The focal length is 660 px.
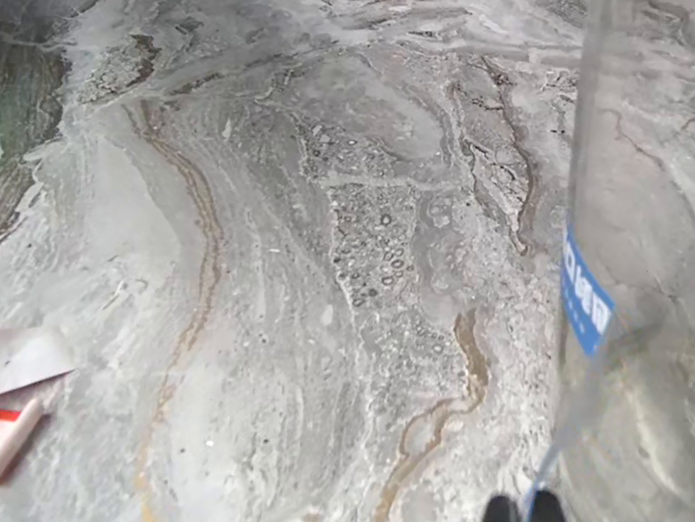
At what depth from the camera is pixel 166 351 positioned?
23.4cm

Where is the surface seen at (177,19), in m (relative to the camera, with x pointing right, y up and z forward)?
(-0.085, 0.119, 0.365)

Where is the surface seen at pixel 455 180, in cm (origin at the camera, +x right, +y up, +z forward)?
(4.3, 3.0, 25.9)

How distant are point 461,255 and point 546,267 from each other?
3.0 centimetres

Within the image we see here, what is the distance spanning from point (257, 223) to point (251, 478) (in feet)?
0.297

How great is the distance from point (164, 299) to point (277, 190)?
54 millimetres

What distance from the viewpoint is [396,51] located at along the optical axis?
1.048ft

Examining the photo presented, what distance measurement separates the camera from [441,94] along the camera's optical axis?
0.963 feet

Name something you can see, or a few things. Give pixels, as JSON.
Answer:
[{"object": "blue label", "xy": [587, 296]}]

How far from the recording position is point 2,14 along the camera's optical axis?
0.391 meters

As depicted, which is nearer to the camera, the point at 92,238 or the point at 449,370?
the point at 449,370

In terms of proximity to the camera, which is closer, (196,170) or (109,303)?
(109,303)

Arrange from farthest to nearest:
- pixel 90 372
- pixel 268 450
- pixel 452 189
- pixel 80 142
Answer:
1. pixel 80 142
2. pixel 452 189
3. pixel 90 372
4. pixel 268 450

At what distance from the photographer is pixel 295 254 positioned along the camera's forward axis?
0.249 m

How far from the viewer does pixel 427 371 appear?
210 mm

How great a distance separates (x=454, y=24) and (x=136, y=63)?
0.152 m

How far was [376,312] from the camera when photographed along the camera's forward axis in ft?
0.745

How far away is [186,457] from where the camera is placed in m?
0.211
